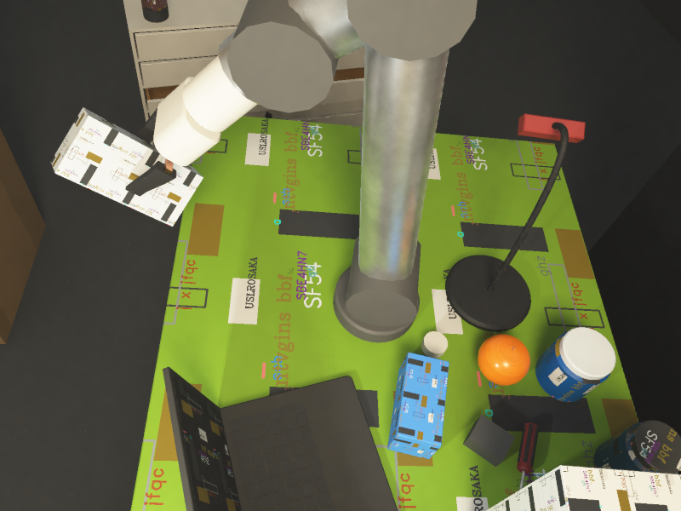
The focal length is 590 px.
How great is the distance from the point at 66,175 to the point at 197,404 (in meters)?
0.33

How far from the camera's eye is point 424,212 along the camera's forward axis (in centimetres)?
113.0

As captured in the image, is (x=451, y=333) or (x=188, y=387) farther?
(x=451, y=333)

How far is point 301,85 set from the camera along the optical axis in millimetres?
604

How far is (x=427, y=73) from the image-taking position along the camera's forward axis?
566 mm

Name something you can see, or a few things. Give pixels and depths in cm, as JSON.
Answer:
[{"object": "box", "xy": [118, 165], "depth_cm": 76.3}, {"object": "block", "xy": [489, 440], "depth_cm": 86.2}, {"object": "screwdriver", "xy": [527, 450], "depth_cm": 86.8}]

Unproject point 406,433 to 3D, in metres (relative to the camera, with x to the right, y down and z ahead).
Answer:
(0.091, 0.246, 0.810)

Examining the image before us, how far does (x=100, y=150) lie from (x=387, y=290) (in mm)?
428

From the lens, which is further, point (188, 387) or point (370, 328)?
point (370, 328)

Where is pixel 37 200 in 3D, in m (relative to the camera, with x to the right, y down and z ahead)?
(-1.046, -0.189, 2.024)

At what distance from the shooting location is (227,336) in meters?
0.93

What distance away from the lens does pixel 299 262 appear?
1.03 m

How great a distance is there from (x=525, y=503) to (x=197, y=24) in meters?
1.66

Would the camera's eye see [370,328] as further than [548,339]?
No

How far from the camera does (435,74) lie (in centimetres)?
57.2

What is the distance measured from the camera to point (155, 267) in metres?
1.94

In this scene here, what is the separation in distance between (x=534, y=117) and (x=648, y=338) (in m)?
0.81

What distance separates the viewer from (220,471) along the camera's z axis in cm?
74.5
